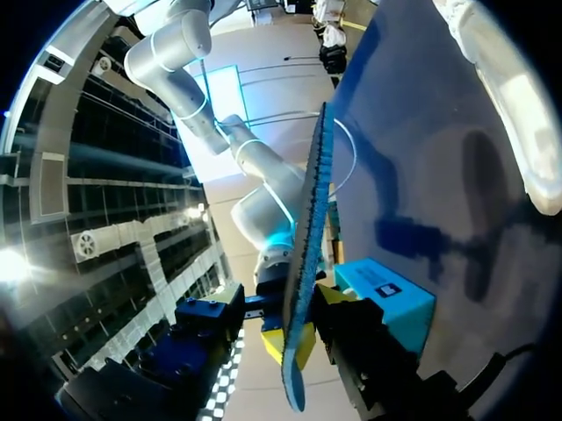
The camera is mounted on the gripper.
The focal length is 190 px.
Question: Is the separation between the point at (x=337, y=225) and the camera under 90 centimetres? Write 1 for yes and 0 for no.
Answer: 0

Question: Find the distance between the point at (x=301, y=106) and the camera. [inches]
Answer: The depth is 75.0 inches.

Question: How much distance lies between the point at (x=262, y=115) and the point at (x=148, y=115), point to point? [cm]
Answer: Looks like 434.2 centimetres.

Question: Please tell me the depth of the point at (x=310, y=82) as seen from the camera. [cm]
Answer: The depth is 180.6 centimetres.

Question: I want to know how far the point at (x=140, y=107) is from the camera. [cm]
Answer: I'd estimate 339.5 centimetres.

